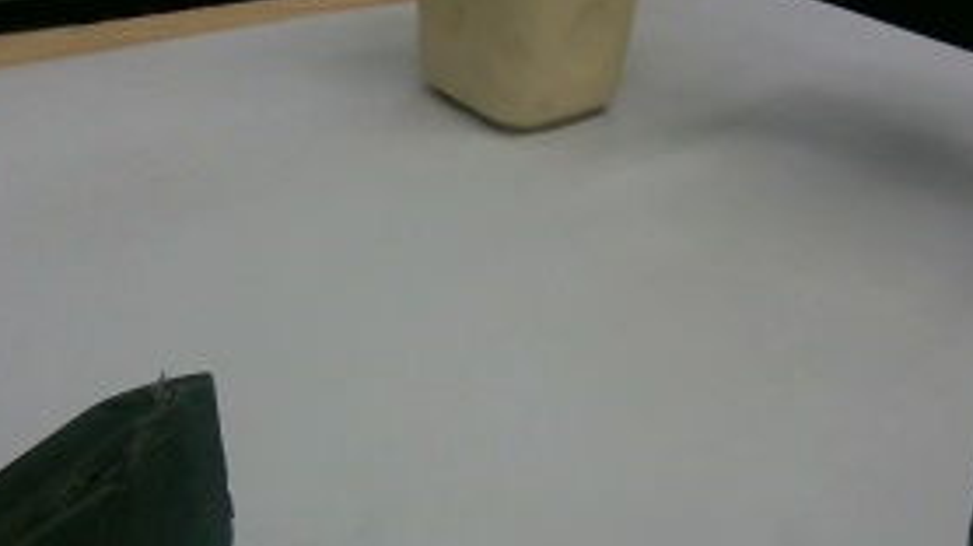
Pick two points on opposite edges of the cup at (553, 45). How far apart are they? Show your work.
Physical size ≈ 9.7 cm
Opposite edges: (421, 45), (628, 45)
Size in the image = 628 − 421 = 207 px
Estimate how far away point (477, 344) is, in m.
0.240
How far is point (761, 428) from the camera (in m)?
0.227
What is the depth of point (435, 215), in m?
0.296
